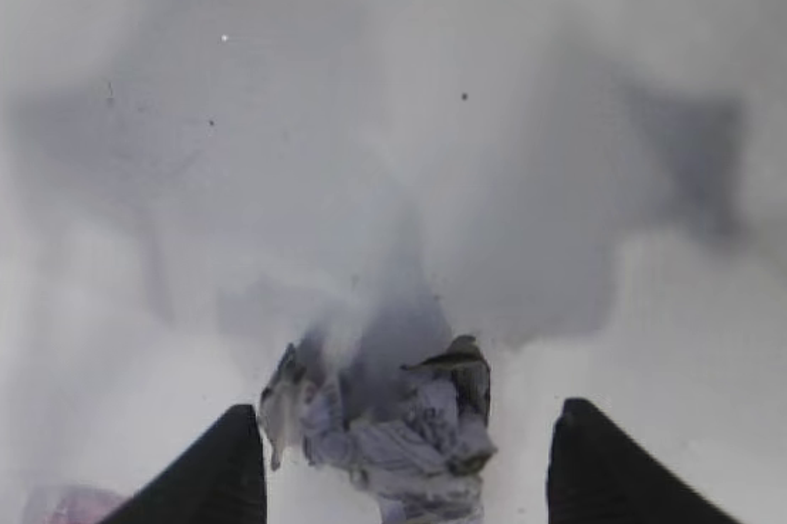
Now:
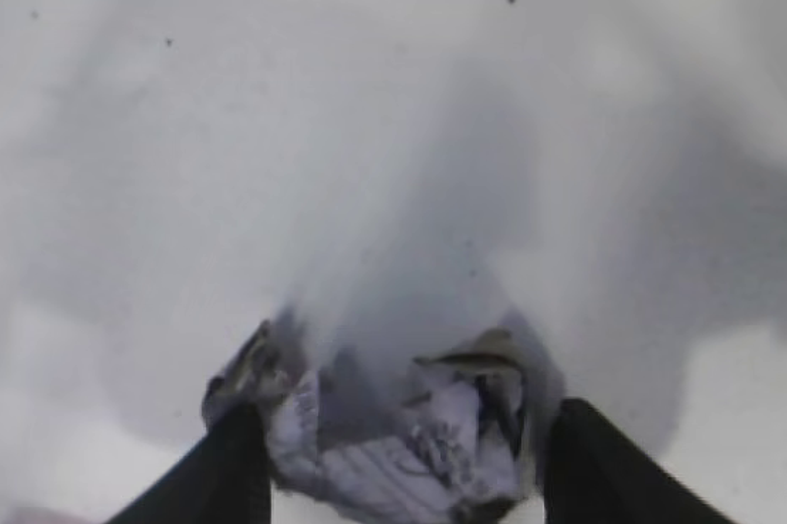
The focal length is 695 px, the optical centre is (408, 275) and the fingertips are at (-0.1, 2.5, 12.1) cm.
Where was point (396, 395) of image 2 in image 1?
[393, 392]
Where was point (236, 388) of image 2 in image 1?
[278, 393]
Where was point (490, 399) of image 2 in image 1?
[463, 391]
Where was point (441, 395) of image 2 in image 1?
[426, 389]
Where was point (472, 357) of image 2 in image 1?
[447, 357]
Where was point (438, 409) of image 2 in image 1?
[425, 400]
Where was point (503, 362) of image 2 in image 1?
[471, 358]
